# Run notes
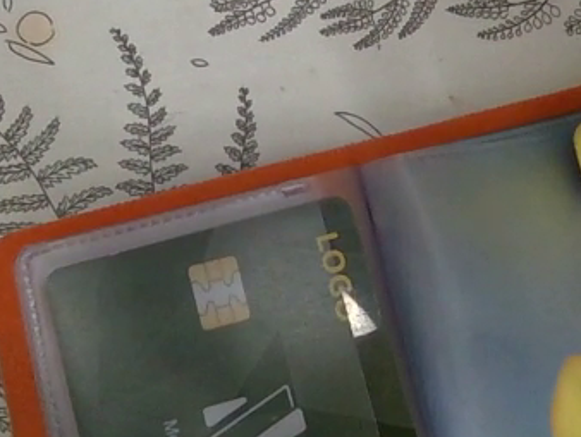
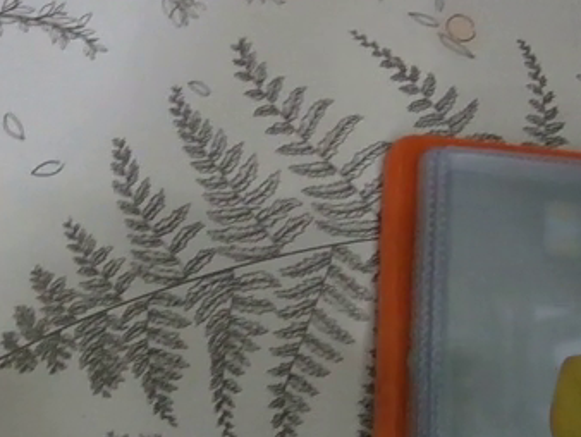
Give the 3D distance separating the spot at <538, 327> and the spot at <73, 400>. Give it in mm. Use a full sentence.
From the spot at <538, 327> to the spot at <73, 400> it is 105 mm.
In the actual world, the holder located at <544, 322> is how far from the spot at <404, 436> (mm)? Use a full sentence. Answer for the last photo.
The distance of the holder located at <544, 322> from the spot at <404, 436> is about 42 mm.
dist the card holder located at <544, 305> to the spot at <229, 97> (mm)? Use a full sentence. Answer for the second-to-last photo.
The spot at <229, 97> lies at a distance from the card holder located at <544, 305> of about 70 mm.
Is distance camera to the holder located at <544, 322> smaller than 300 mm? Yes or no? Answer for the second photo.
yes
